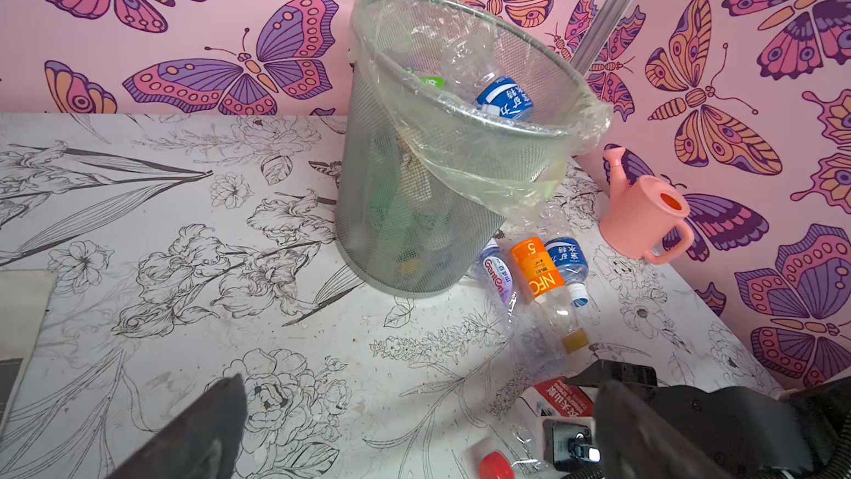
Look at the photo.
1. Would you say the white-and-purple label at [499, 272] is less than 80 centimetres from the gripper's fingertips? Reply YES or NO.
YES
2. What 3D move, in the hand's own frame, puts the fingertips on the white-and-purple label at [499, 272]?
10.8 centimetres to the right, then 23.5 centimetres down, then 34.5 centimetres forward
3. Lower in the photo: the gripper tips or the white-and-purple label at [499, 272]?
the gripper tips
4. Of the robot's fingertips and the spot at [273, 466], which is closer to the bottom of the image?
the spot at [273, 466]
